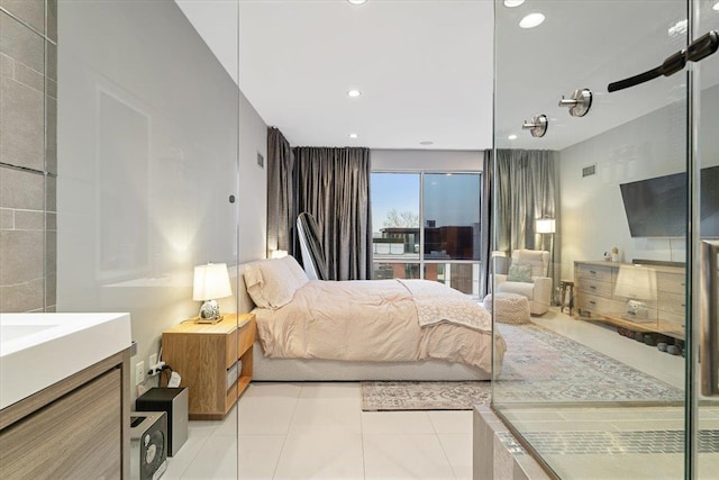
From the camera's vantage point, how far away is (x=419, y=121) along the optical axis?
4.11 meters

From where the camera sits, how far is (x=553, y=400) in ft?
3.89

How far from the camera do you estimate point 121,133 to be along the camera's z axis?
1.49m

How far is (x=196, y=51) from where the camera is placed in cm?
200

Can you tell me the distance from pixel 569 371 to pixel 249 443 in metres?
1.75

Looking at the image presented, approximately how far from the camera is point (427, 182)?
569 centimetres

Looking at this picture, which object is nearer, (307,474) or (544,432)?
(544,432)

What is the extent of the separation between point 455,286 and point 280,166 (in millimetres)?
3457

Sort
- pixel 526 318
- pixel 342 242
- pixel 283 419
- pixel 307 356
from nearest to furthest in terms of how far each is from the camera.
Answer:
pixel 526 318 → pixel 283 419 → pixel 307 356 → pixel 342 242

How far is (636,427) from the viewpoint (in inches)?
38.1

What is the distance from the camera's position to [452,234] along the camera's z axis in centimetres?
576

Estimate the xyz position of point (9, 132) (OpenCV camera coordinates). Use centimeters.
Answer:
(-109, -34, 105)

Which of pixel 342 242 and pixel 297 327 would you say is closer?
pixel 297 327

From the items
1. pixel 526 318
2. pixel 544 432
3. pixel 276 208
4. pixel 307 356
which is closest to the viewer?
pixel 544 432

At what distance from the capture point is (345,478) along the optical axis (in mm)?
1675

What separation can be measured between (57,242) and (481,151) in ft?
18.2

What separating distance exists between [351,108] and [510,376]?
3136mm

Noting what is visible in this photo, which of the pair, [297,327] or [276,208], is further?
[276,208]

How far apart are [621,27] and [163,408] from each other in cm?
238

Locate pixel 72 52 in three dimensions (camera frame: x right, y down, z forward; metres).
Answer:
(-1.08, -0.70, 1.26)

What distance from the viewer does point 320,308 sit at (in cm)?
279

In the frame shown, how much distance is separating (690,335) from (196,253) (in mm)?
2064

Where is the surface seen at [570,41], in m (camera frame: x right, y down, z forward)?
(0.72, -0.68, 1.15)
